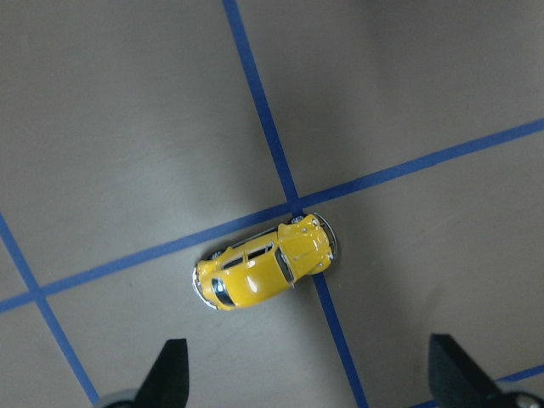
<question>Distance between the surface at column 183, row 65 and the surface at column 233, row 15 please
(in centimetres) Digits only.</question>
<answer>5.3</answer>
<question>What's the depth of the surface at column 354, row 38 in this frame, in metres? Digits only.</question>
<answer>0.305</answer>
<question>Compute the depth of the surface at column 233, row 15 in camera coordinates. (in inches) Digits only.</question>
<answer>11.7</answer>
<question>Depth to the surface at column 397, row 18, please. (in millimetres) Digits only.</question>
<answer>302</answer>
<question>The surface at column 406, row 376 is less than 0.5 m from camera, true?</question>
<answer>yes</answer>
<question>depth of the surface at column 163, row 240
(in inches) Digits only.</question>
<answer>13.4</answer>
